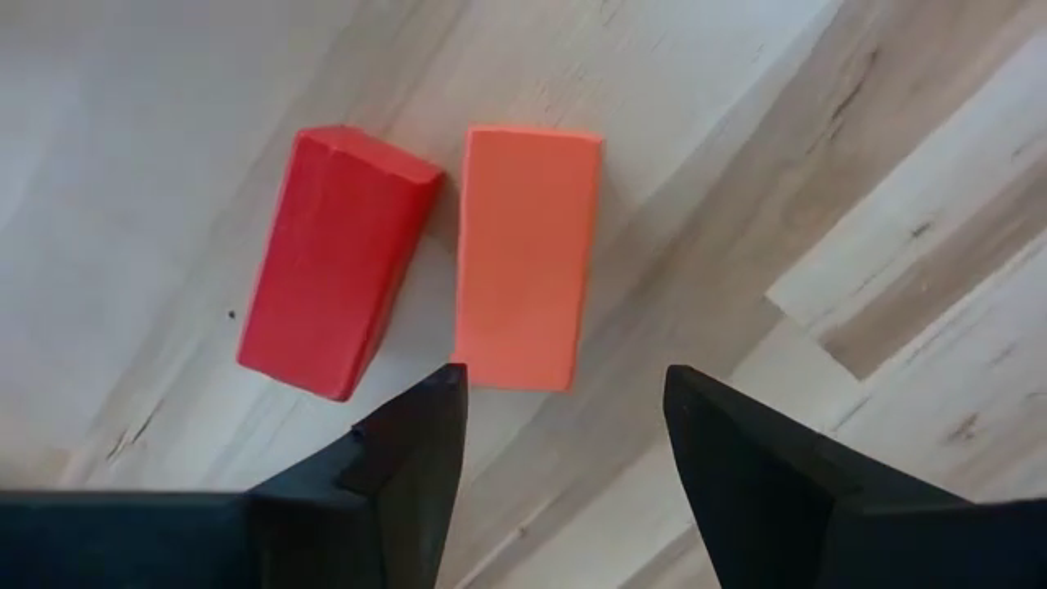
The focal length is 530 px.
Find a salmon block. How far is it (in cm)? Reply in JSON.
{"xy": [525, 257], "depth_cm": 11.7}
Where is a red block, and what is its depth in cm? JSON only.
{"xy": [339, 262], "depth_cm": 11.5}
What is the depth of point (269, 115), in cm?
13.1
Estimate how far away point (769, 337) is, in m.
0.148
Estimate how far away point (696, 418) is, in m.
0.091
